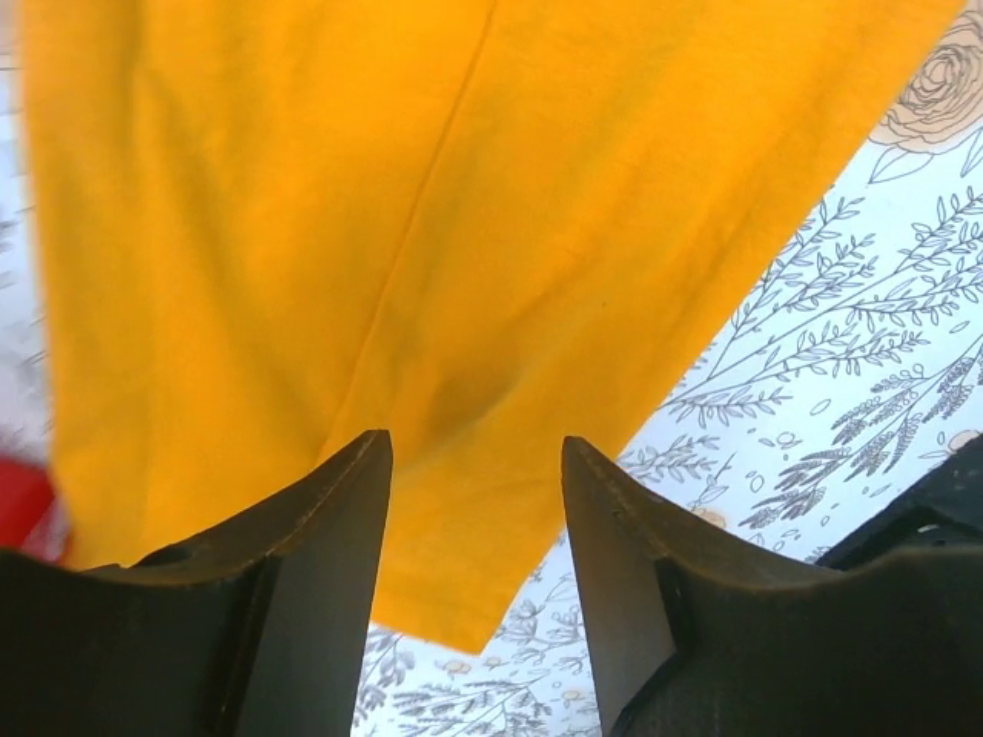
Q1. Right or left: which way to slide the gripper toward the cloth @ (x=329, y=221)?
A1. left

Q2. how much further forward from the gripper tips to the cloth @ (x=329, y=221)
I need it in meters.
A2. approx. 0.056m

